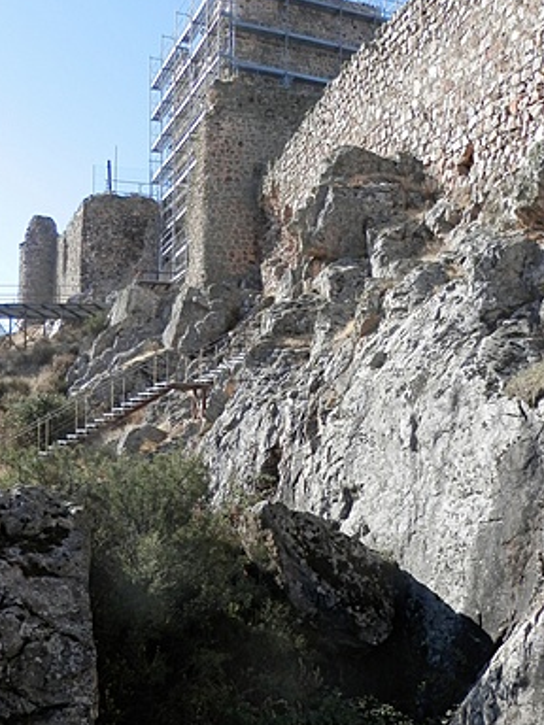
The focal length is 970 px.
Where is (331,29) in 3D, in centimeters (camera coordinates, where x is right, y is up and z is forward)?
(159, 881, 2635)

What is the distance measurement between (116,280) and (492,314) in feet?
63.9

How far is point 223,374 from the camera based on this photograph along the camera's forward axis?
14776 millimetres

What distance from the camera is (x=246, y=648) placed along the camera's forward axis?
274 inches

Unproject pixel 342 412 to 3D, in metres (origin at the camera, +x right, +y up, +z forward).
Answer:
(0.75, -0.53, 10.25)

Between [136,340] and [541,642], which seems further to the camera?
[136,340]

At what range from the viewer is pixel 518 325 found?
861 centimetres

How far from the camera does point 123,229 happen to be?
27827 mm

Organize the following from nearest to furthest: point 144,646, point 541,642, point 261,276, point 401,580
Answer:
point 541,642 → point 144,646 → point 401,580 → point 261,276

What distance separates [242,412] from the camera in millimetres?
12567

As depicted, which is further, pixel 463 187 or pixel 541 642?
pixel 463 187

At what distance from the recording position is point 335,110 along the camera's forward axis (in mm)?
17680

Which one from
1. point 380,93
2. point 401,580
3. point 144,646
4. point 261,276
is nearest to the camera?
point 144,646

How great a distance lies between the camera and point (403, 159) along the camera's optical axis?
14593 mm

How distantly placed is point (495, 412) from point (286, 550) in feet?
6.67

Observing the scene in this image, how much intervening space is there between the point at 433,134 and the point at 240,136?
294 inches

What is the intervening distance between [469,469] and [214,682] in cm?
264

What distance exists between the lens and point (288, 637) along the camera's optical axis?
23.4ft

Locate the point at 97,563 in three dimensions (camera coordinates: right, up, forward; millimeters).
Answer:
(-1239, -1427, 6884)

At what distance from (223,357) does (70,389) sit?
5.09 meters

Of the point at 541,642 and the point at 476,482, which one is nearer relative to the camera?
the point at 541,642

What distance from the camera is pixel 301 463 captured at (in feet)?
34.4

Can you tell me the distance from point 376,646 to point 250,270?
517 inches
